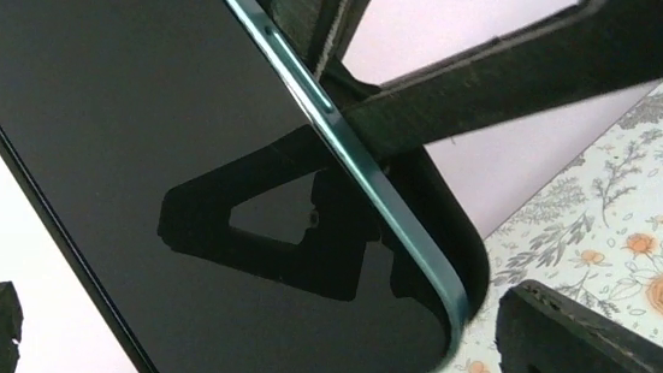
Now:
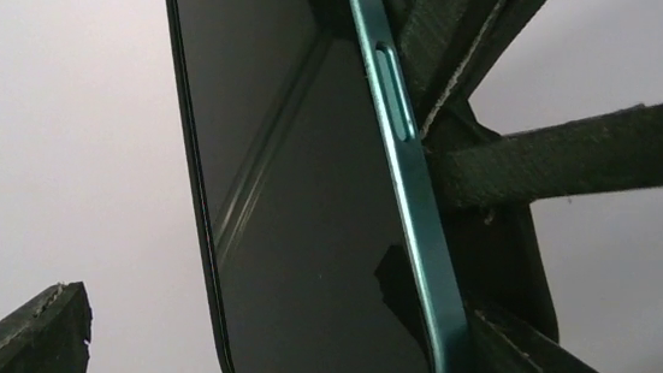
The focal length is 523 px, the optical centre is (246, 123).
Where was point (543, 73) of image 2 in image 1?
hidden
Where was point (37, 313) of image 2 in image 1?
on the gripper
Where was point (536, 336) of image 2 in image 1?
on the gripper
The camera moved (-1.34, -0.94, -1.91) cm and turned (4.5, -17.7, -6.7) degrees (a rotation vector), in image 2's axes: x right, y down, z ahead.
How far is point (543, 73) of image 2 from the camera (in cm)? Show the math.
Same point in image 1: hidden, so can't triangulate
Depth ≈ 40.6 cm
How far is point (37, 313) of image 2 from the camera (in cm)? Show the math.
Same point in image 1: it moves with the camera, so can't triangulate
Depth ≈ 7.7 cm
